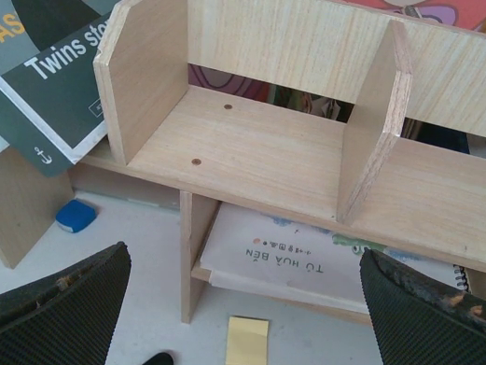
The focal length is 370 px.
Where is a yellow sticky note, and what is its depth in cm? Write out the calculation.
Location: (248, 350)
Opposite edges: (226, 348), (267, 351)
Size in pixels = √((267 - 226)² + (351 - 348)²) = 41 px
Physical size ≈ 5.2 cm
Depth = focal length × physical size / size in pixels = 370 × 5.2 / 41 = 46.9 cm
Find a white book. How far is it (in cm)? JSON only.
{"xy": [325, 254], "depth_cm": 40.7}
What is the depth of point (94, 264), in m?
0.117
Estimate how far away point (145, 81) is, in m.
0.298
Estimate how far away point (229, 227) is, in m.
0.418
